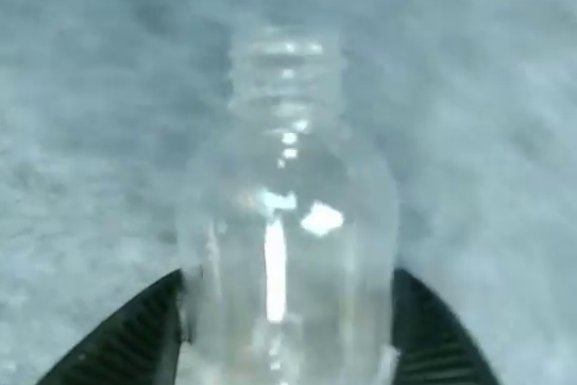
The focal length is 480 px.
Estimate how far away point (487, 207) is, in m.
0.108
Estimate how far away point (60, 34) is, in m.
0.104
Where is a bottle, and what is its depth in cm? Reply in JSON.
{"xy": [271, 179], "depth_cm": 10.5}
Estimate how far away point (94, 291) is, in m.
0.141
